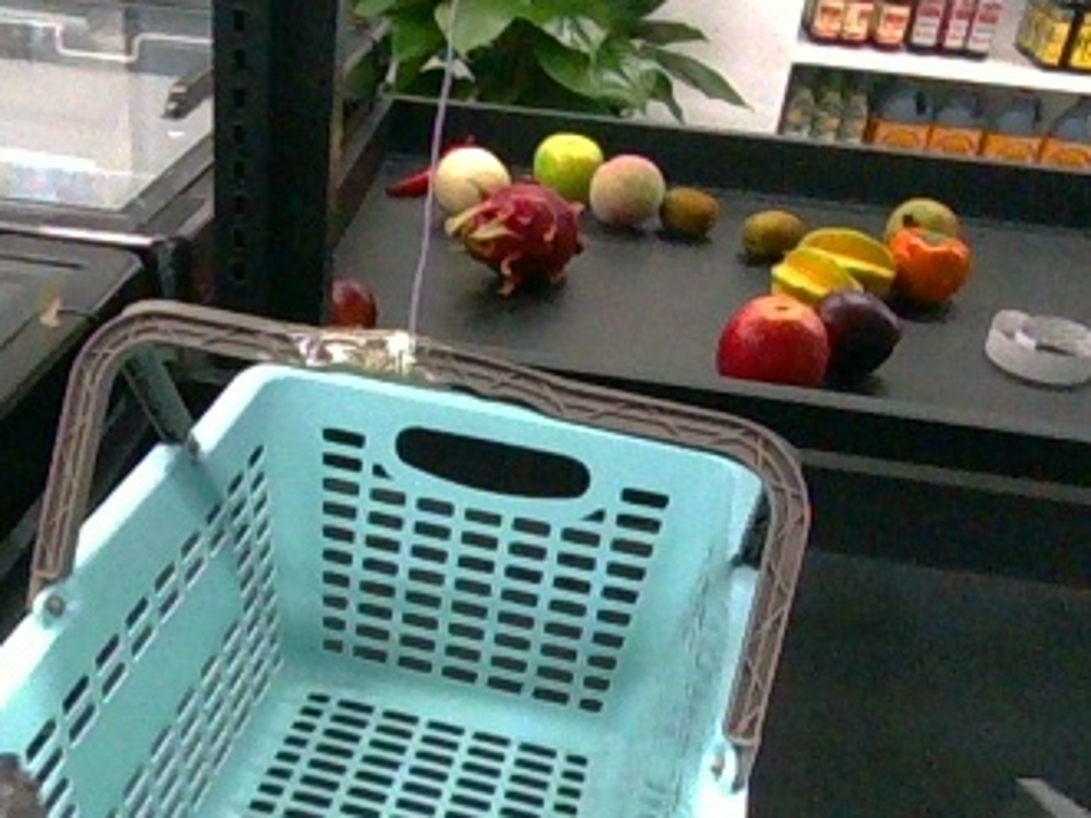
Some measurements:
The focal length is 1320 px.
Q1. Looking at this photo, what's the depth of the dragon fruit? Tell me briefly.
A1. About 1.29 metres from the camera.

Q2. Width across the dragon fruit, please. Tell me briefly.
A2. 0.10 metres

